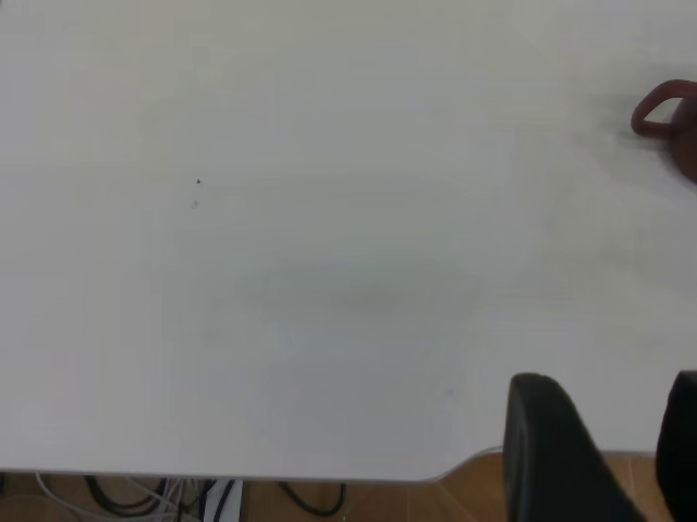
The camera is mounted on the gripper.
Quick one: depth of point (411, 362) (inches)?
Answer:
Approx. 19.6 inches.
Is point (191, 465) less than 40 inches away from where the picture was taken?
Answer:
Yes.
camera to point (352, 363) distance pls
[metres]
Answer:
Approx. 0.498 metres.
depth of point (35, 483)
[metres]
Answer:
Approx. 1.354 metres.
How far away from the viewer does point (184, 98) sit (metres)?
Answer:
Approx. 0.616 metres.
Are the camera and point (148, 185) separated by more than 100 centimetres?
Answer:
No.
